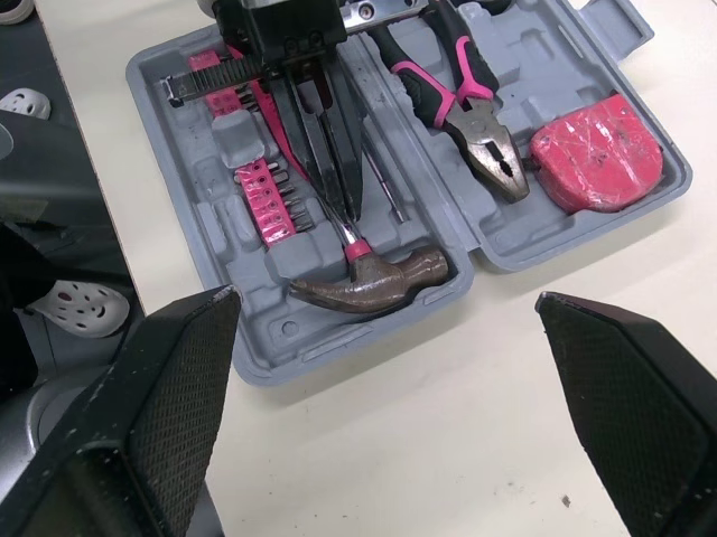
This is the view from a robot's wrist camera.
the pliers @ column 466, row 106 distance from viewpoint	24 centimetres
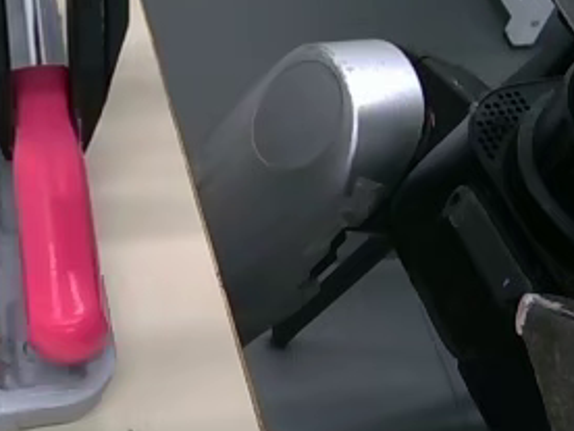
point column 82, row 234 distance from viewpoint	21 centimetres
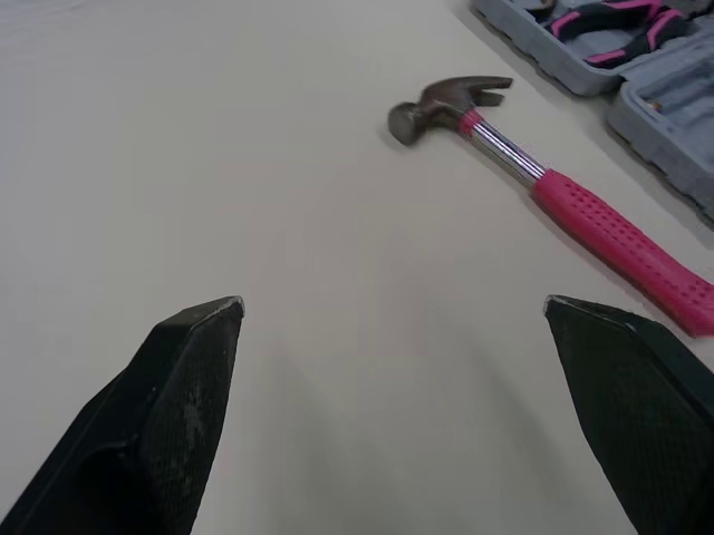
the hammer @ column 534, row 185 distance from viewpoint	22 centimetres
